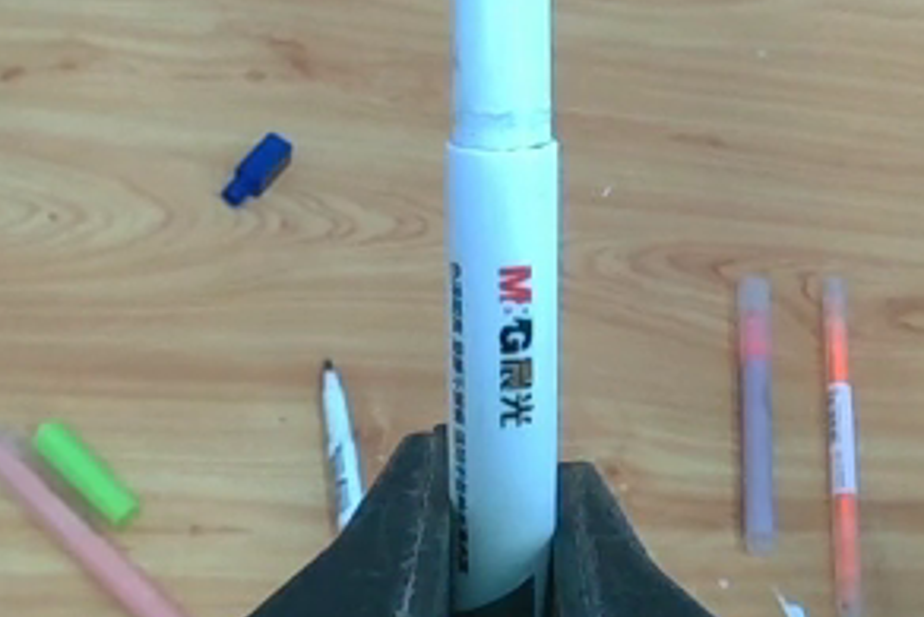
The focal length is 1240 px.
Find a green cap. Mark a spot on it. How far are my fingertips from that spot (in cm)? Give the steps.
Where the fingertips would meet: pixel (506, 475), depth ≈ 14.9 cm
Green cap: pixel (83, 469), depth ≈ 41.0 cm
Ahead = object depth - fingertip depth = 41.0 - 14.9 = 26.1 cm
Right of the fingertips ≈ -14.2 cm
Down from the fingertips ≈ 3.1 cm
Distance = √(ahead² + right² + down²) = √(26.1² + (-14.2)² + 3.1²) = 29.9 cm
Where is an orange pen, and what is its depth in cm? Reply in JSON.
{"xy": [843, 428], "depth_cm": 49.6}
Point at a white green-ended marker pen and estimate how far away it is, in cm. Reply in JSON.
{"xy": [504, 143], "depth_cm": 10.3}
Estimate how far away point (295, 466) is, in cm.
44.1
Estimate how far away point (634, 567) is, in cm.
10.4
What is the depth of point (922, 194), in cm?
57.9
